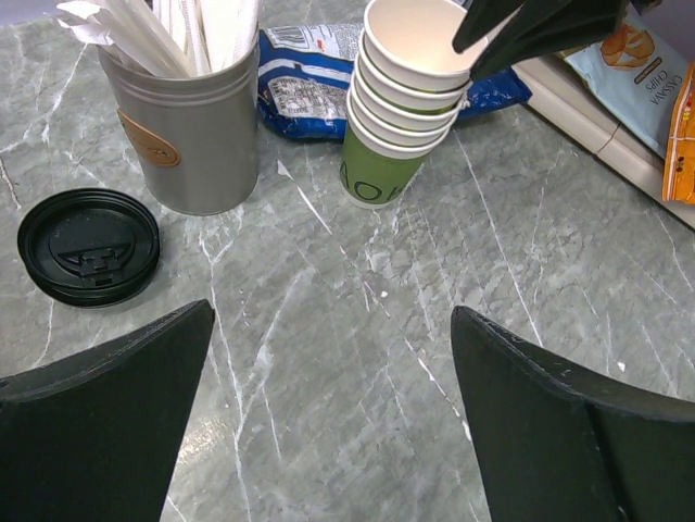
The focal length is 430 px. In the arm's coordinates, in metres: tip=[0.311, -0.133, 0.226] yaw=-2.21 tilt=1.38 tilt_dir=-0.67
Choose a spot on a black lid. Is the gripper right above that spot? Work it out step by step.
Black lid: at (88, 241)
Where the gripper would land: (289, 412)
Error right in the image ≈ -0.168 m
Error up in the image ≈ 0.112 m
Image right, in the arm's axes = (cos(yaw), sin(yaw)) = (cos(-2.21), sin(-2.21)) = (-0.597, -0.803)
Image up, in the arm's axes = (-sin(yaw), cos(yaw)) = (0.803, -0.597)
Move = error right × image right + error up × image up = -0.168 × (-0.597, -0.803) + 0.112 × (0.803, -0.597) = (0.190, 0.068) m
Target = tip + move = (0.311, -0.133) + (0.190, 0.068) = (0.501, -0.065) m
Distance to move = √(0.190² + 0.068²) = 0.202 m
Lined up (within 0.02 m)? 0.202 ≥ 0.02, so no
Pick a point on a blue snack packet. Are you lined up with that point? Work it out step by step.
Blue snack packet: at (305, 70)
Where the gripper would land: (289, 412)
Error right in the image ≈ -0.013 m, after correcting for the viewing angle (in raw pixels, the point is right of the landing spot)
Error up in the image ≈ 0.324 m
Image right, in the arm's axes = (cos(yaw), sin(yaw)) = (cos(-2.21), sin(-2.21)) = (-0.597, -0.803)
Image up, in the arm's axes = (-sin(yaw), cos(yaw)) = (0.803, -0.597)
Move = error right × image right + error up × image up = -0.013 × (-0.597, -0.803) + 0.324 × (0.803, -0.597) = (0.268, -0.183) m
Target = tip + move = (0.311, -0.133) + (0.268, -0.183) = (0.579, -0.316) m
Distance to move = √(0.268² + (-0.183)²) = 0.325 m
Lined up (within 0.02 m)? 0.325 ≥ 0.02, so no
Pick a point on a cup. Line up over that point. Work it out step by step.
Cup: at (408, 33)
Where the gripper would land: (289, 412)
Error right in the image ≈ 0.056 m
Error up in the image ≈ 0.240 m
Image right, in the arm's axes = (cos(yaw), sin(yaw)) = (cos(-2.21), sin(-2.21)) = (-0.597, -0.803)
Image up, in the arm's axes = (-sin(yaw), cos(yaw)) = (0.803, -0.597)
Move = error right × image right + error up × image up = 0.056 × (-0.597, -0.803) + 0.240 × (0.803, -0.597) = (0.159, -0.188) m
Target = tip + move = (0.311, -0.133) + (0.159, -0.188) = (0.470, -0.321) m
Distance to move = √(0.159² + (-0.188)²) = 0.246 m
Already lined up (within 0.02 m)? 0.246 ≥ 0.02, so no
